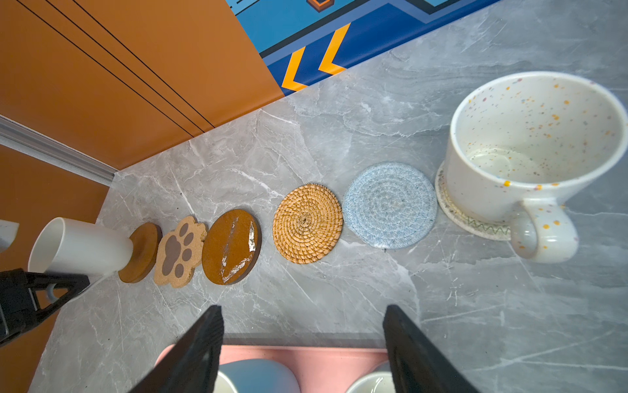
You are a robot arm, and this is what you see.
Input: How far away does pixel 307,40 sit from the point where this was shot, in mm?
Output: 387 mm.
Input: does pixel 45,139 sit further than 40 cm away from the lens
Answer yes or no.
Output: Yes.
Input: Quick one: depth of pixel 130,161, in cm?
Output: 65.6 cm.
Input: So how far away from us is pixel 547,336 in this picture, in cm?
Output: 17.7 cm.
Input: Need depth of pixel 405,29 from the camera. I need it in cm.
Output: 37.7 cm.
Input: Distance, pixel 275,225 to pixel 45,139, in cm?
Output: 67.8 cm.
